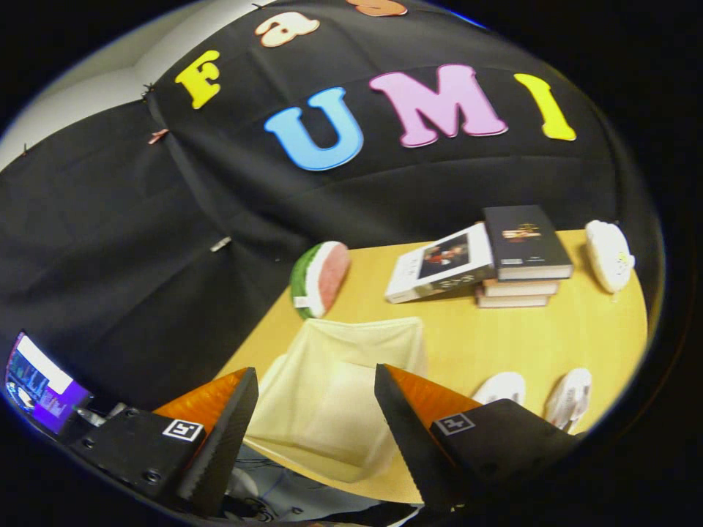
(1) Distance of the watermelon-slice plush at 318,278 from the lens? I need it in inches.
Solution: 24.9 inches or so.
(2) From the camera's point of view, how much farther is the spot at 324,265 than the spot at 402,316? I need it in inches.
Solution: The spot at 324,265 is 4.5 inches farther back.
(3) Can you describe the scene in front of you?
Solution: I'm looking at a light wooden table with an open cream bin, some books, a pair of white shoes and a couple of other items on it. Behind the table hangs a black cloth decorated with big colorful letters. My two gripper fingers reach in from the bottom of the view.
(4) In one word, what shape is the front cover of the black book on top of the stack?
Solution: Rectangular
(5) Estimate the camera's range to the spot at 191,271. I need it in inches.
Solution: 35.1 inches from the camera.
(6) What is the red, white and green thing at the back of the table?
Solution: It's a toy or cushion that looks like a slice of watermelon.
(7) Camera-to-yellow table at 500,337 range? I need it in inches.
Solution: That's 15.2 inches.
